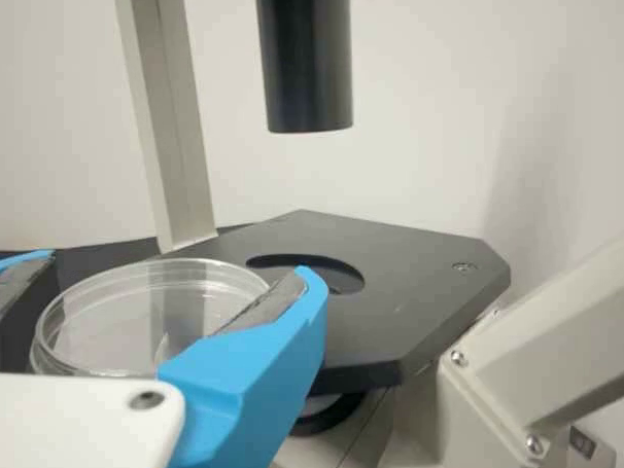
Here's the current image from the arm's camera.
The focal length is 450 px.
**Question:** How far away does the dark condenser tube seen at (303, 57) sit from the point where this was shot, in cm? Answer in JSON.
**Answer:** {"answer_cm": 22.2}

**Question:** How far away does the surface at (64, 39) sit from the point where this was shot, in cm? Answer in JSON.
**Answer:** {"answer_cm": 86.8}

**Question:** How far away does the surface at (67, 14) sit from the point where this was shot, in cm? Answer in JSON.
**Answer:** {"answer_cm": 85.5}

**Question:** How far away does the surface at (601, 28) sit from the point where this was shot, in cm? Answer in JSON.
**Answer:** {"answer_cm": 34.8}

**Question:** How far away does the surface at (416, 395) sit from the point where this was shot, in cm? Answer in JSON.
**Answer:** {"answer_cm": 21.3}

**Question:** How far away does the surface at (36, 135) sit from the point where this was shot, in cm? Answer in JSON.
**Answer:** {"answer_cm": 91.8}

